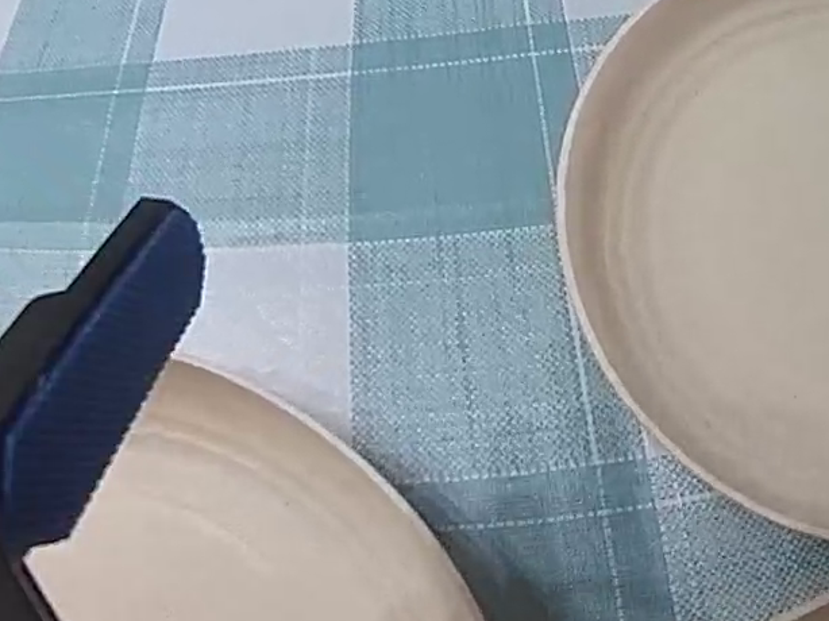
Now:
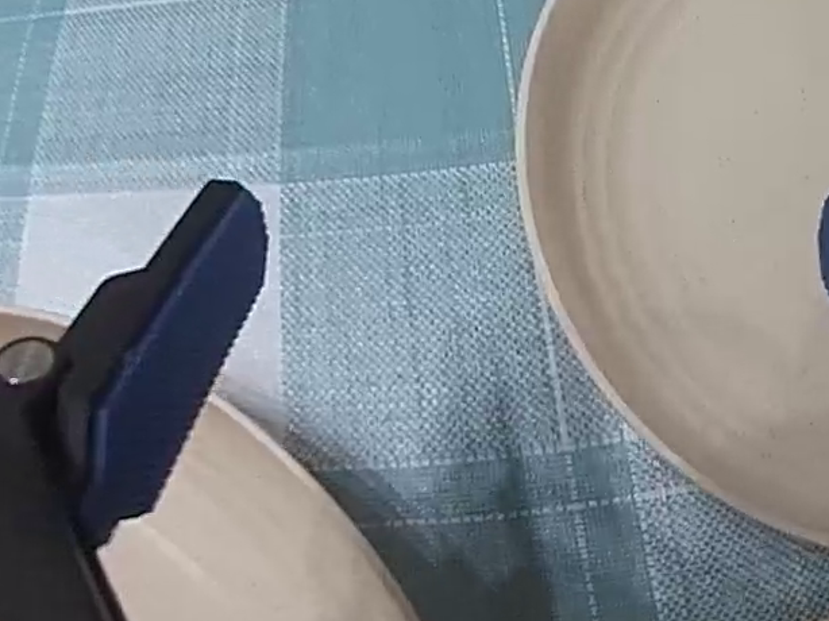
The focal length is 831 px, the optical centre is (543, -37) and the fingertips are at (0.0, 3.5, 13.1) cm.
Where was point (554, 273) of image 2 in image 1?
[590, 317]
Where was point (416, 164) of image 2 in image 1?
[467, 226]
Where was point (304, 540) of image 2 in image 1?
[374, 544]
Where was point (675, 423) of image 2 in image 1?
[697, 440]
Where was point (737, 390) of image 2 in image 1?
[753, 411]
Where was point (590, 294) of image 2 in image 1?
[620, 335]
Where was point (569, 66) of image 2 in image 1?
[601, 143]
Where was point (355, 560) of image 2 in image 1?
[422, 560]
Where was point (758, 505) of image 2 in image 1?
[772, 507]
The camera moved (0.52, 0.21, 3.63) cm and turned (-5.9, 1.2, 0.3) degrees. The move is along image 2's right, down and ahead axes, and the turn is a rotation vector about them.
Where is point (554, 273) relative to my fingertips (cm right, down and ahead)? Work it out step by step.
In image 1: (590, 317)
Lens distortion: too large to triangulate
Estimated depth ≈ 15.7 cm
Right of the camera ≈ 0.2 cm
Down from the camera ≈ 6.2 cm
Offset = (right, down, depth) − fingertips = (0.2, 6.2, 15.7) − (0.0, 3.5, 13.1) = (0.2, 2.7, 2.6) cm
Between the fingers? no
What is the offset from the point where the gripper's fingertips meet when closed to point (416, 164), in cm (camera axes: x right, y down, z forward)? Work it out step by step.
In image 1: (467, 226)
Lens distortion: small
With the camera's turn undone = (467, 226) rotated by (5.9, -1.2, -0.3) degrees = (453, 135)
Shift in x = 453 − 416 = 37 px
Pixels from centre = 453 − 543 = -90 px
Depth = (focal length × move right − pixels from centre × move ahead) ÷ shift = (831 × 0.52 − (-90) × 3.63) ÷ 37 = (432.12 − (-326.7)) ÷ 37 = 758.82 ÷ 37 = 20.5 cm
Right of the camera ≈ -3.2 cm
Down from the camera ≈ 5.1 cm
Offset = (right, down, depth) − fingertips = (-3.2, 5.1, 20.5) − (0.0, 3.5, 13.1) = (-3.2, 1.6, 7.4) cm
Between the fingers? no
